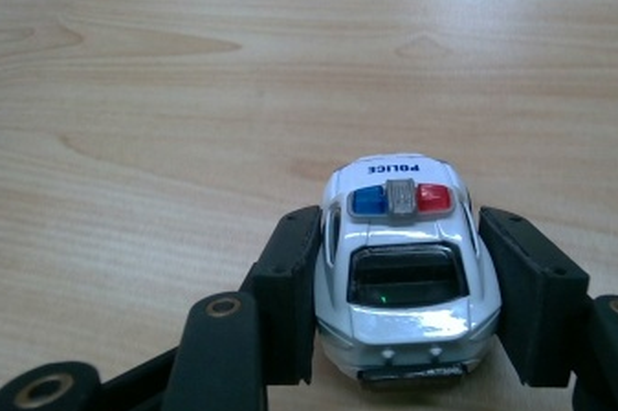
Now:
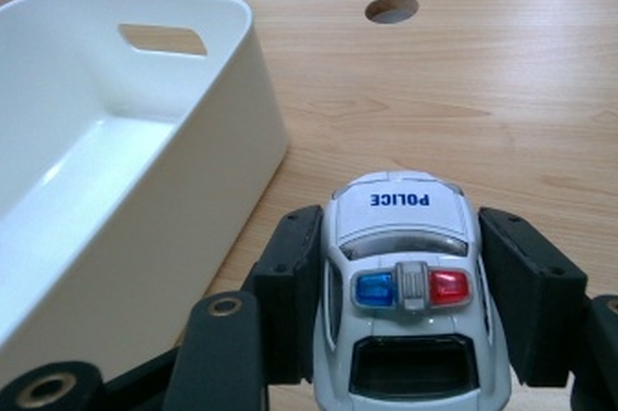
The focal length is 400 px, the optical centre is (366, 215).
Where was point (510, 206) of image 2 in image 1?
[227, 221]
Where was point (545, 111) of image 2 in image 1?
[327, 39]
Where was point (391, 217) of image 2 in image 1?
moved
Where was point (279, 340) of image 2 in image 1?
on the gripper
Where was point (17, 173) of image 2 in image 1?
out of view
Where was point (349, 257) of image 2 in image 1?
moved
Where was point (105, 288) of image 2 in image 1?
out of view
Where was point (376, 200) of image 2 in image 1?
moved
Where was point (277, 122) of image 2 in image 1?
out of view
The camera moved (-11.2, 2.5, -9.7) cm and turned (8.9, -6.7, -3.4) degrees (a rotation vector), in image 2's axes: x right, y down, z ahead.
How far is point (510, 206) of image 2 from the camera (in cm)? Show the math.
In image 1: (227, 221)
Lens distortion: small
With the camera's turn undone = (227, 221) rotated by (-8.9, 6.7, 3.4) degrees = (274, 276)
Parallax in x = 274 - 510 = -236 px
Pixels from centre = 274 - 366 = -92 px
Depth = (focal length * move right - pixels from centre * move ahead) / parallax = (400 * (-11.2) - (-92) * (-9.7)) / (-236) = (-4480 - 892.4) / (-236) = -5372.4 / (-236) = 22.8 cm
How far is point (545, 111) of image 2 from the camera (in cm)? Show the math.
In image 1: (327, 39)
Lens distortion: small
With the camera's turn undone = (327, 39) rotated by (-8.9, 6.7, 3.4) degrees = (383, 109)
Parallax in x = 383 - 545 = -162 px
Pixels from centre = 383 - 366 = 17 px
Depth = (focal length * move right - pixels from centre * move ahead) / parallax = (400 * (-11.2) - 17 * (-9.7)) / (-162) = (-4480 - (-164.9)) / (-162) = -4315.1 / (-162) = 26.6 cm
